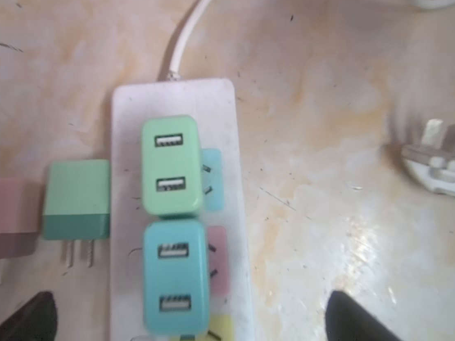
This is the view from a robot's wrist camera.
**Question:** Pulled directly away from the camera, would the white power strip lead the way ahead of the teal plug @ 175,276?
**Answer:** yes

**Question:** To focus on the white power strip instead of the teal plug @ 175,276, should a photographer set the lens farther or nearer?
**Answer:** farther

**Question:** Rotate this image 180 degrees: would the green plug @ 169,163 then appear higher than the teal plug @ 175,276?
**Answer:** no

